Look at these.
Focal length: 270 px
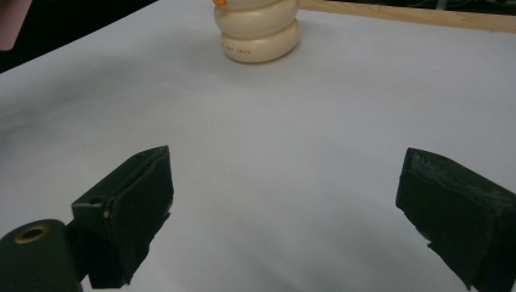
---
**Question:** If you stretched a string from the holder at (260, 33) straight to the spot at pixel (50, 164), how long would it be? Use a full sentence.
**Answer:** The Euclidean distance from the holder at (260, 33) to the spot at pixel (50, 164) measures 10.1 inches.

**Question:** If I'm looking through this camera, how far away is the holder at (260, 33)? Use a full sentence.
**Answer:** The distance from the camera to the holder at (260, 33) is 11.7 inches.

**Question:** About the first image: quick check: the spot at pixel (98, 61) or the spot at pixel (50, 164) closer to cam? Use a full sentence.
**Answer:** Of the two, the spot at pixel (98, 61) and the spot at pixel (50, 164), the one nearest the camera is the spot at pixel (50, 164).

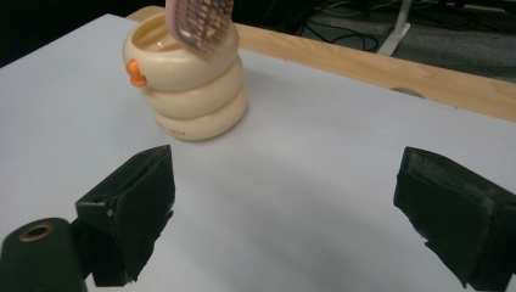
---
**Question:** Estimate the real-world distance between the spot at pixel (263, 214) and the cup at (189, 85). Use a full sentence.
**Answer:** Between the spot at pixel (263, 214) and the cup at (189, 85), the distance is 4.8 inches.

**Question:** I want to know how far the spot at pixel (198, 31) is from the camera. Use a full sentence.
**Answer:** Measured from the camera, the spot at pixel (198, 31) is 7.5 inches away.

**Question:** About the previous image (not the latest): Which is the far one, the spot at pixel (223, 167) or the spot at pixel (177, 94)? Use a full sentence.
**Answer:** Of the spot at pixel (223, 167) and the spot at pixel (177, 94), the one farther from the camera is the spot at pixel (177, 94).

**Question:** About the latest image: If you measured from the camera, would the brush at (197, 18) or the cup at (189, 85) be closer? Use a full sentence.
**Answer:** In the depth comparison of the brush at (197, 18) and the cup at (189, 85), the closer one is the brush.

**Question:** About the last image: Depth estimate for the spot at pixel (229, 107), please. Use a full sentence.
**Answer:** The camera is separated from the spot at pixel (229, 107) by 10.2 inches.

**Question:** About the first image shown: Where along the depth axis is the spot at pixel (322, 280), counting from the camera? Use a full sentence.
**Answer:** Looking through the camera, the spot at pixel (322, 280) is about 5.9 inches away.

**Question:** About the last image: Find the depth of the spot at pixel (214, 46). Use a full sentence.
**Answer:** From the look of it, the spot at pixel (214, 46) is 8.2 inches from the camera.

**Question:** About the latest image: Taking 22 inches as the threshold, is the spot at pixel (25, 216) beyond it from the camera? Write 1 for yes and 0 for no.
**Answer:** 0

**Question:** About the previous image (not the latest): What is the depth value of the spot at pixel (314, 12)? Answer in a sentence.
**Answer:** The distance from the camera to the spot at pixel (314, 12) comes out to 16.3 inches.

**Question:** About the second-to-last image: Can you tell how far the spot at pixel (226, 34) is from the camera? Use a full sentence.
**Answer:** The distance between the lens and the spot at pixel (226, 34) is 12.5 inches.

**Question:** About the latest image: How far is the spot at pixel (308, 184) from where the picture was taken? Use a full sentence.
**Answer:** Measured from the camera, the spot at pixel (308, 184) is 9.0 inches away.

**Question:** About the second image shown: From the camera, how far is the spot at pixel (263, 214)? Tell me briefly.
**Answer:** The depth of the spot at pixel (263, 214) is 8.4 inches.

